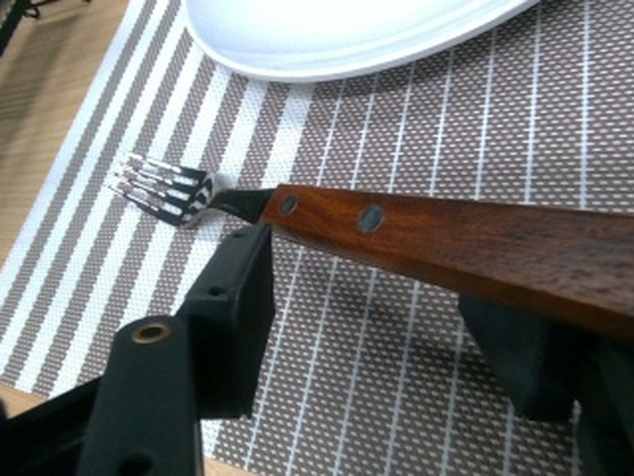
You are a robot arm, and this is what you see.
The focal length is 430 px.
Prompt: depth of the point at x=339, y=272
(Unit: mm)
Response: 127

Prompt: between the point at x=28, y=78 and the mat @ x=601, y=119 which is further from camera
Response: point at x=28, y=78

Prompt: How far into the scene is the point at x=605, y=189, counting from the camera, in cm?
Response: 10.3

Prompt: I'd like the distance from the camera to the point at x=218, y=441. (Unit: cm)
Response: 12.3

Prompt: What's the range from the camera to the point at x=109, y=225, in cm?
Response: 18.5

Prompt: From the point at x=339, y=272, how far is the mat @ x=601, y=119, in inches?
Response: 3.2

